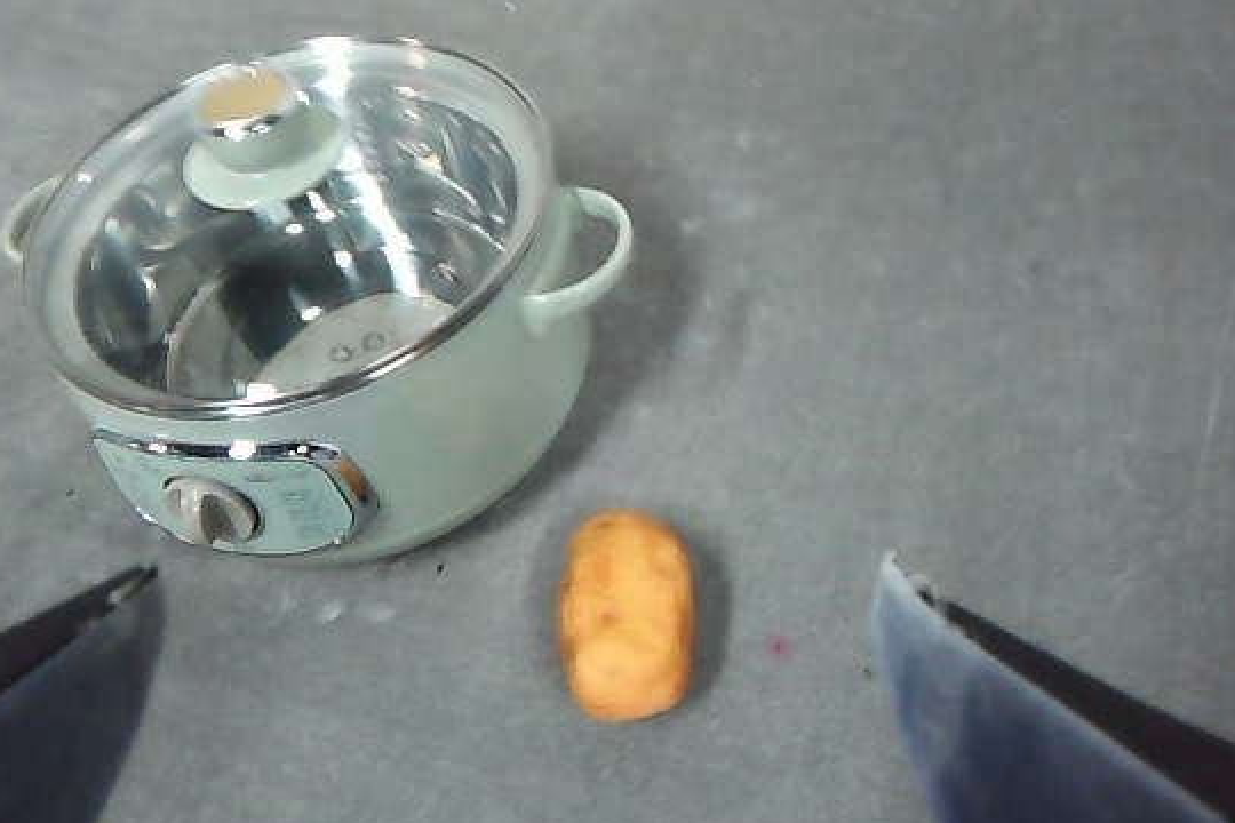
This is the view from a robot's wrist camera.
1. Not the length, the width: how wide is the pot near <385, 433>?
23.2cm.
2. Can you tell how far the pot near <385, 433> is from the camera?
40.5cm.
